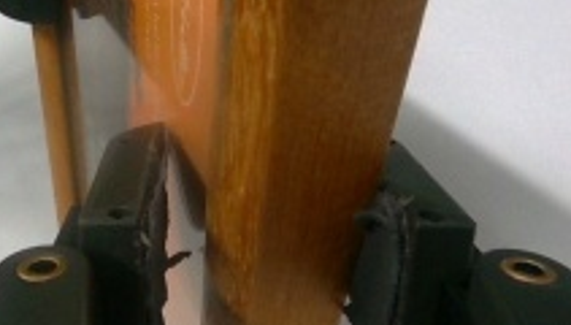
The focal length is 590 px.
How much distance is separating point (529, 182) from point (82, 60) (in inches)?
5.93

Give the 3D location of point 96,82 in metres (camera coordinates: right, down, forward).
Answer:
(-0.049, -0.021, 0.146)

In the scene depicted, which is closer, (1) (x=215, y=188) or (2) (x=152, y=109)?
(1) (x=215, y=188)

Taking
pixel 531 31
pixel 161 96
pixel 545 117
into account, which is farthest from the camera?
pixel 531 31

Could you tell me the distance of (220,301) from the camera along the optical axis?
0.285 ft

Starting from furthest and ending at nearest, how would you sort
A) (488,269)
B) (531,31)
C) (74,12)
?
(531,31)
(74,12)
(488,269)

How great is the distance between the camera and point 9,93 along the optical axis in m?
0.317

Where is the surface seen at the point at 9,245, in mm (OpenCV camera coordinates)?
(-121, 36, 243)

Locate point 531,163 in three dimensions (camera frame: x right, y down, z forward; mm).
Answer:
(82, 0, 215)

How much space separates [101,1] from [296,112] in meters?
0.070

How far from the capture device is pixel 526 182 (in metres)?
0.211

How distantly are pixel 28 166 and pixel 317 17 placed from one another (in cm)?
24.6

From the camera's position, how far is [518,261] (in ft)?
0.251

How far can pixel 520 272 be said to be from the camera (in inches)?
2.97

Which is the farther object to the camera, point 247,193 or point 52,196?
point 52,196

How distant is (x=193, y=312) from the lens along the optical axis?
9.8cm

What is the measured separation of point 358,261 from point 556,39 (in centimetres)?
19.7

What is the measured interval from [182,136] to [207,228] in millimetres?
16

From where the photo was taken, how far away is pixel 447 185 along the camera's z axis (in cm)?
21.6

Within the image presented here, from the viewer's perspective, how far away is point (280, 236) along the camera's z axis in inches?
3.13

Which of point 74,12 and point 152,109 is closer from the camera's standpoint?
point 152,109

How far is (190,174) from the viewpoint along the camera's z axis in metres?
0.092

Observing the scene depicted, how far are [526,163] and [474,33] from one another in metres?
0.072
